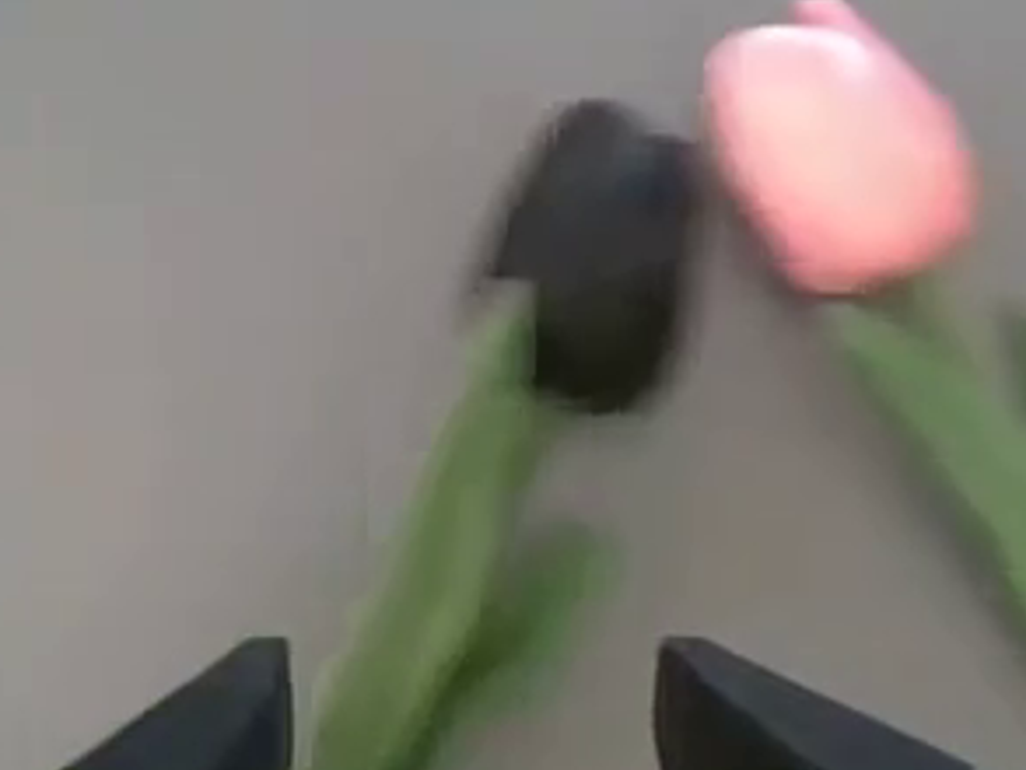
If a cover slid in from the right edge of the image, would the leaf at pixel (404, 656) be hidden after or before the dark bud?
after

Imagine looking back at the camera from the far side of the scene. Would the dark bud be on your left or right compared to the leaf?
left

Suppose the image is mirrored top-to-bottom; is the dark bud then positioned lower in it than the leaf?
yes

